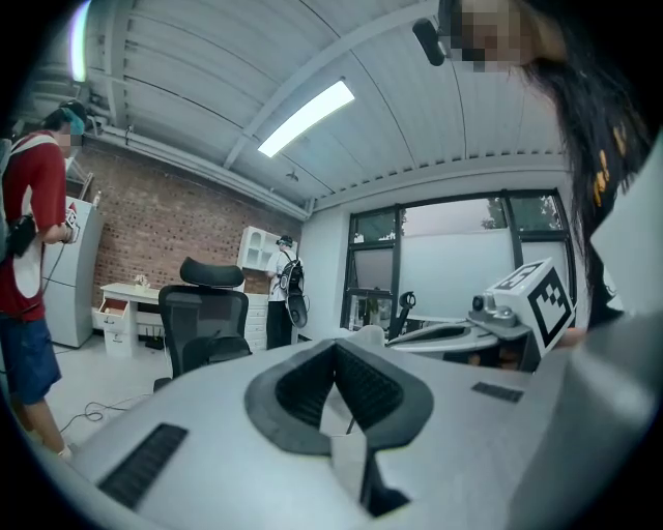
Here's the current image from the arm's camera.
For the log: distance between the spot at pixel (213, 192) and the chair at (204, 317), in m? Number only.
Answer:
2.24
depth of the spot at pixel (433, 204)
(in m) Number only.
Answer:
2.08
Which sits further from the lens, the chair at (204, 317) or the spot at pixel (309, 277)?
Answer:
spot at pixel (309, 277)
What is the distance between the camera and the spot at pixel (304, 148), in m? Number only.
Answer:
1.79
